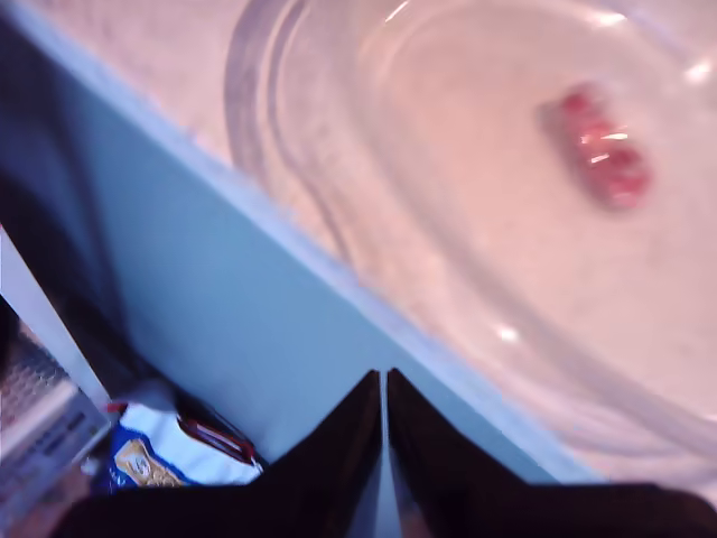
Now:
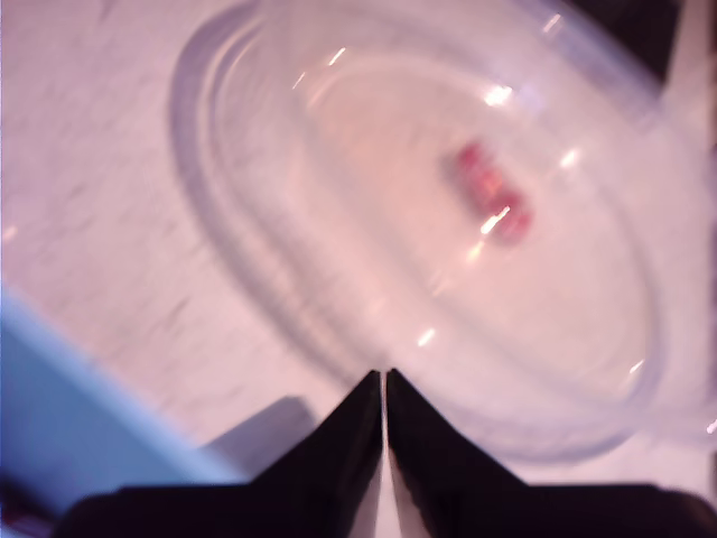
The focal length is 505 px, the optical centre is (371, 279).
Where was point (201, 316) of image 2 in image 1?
[393, 242]
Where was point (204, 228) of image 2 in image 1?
[383, 172]
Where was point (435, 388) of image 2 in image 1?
[587, 292]
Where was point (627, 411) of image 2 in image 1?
out of view
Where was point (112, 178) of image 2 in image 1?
[312, 139]
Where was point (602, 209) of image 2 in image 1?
out of view
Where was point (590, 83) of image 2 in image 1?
out of view
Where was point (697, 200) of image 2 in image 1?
out of view
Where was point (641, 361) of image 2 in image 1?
out of view
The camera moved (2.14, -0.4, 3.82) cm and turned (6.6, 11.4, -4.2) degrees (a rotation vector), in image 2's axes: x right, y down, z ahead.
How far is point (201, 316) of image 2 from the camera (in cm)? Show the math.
In image 1: (393, 242)
Lens distortion: small
Corrected for the turn = (393, 242) rotated by (-6.6, -11.4, 4.2) degrees = (292, 298)
Disparity in x = 292 - 201 = 91 px
Pixels from centre = 292 - 371 = -79 px
Depth = (focal length × move right - pixels from centre × move ahead) / disparity = (505 × 2.14 - (-79) × 3.82) / 91 = (1080.7 - (-301.78)) / 91 = 1382.48 / 91 = 15.2 cm
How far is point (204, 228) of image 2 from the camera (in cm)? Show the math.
In image 1: (383, 172)
Lens distortion: small
Corrected for the turn = (383, 172) rotated by (-6.6, -11.4, 4.2) degrees = (288, 228)
Disparity in x = 288 - 204 = 84 px
Pixels from centre = 288 - 371 = -83 px
Depth = (focal length × move right - pixels from centre × move ahead) / disparity = (505 × 2.14 - (-83) × 3.82) / 84 = (1080.7 - (-317.06)) / 84 = 1397.76 / 84 = 16.6 cm
